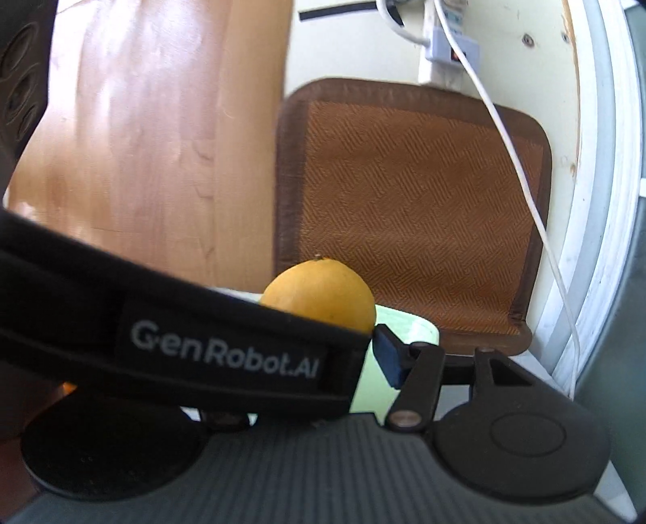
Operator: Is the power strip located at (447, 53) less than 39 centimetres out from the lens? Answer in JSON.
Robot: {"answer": true}
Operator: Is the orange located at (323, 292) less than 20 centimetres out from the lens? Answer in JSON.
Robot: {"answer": true}
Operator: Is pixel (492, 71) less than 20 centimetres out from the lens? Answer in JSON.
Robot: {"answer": false}
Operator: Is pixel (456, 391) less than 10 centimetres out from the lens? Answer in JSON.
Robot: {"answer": false}
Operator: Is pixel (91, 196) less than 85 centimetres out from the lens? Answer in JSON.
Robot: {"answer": true}
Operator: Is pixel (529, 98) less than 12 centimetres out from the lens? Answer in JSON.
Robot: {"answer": false}
